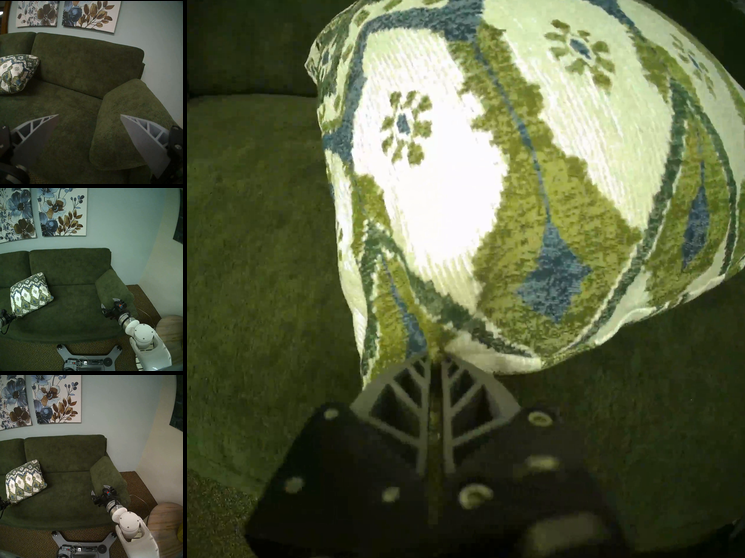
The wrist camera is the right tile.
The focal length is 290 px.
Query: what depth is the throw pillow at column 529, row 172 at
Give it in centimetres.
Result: Looks like 9.5 cm.
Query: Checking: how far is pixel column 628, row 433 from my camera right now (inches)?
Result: Close to 8.0 in.
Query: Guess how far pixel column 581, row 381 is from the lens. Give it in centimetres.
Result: It's about 22.3 cm away.
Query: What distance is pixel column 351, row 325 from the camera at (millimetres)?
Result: Depth: 206 mm.
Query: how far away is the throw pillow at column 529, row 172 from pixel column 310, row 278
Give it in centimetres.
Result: 20.0 cm or so.
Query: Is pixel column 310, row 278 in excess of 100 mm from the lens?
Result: Yes.
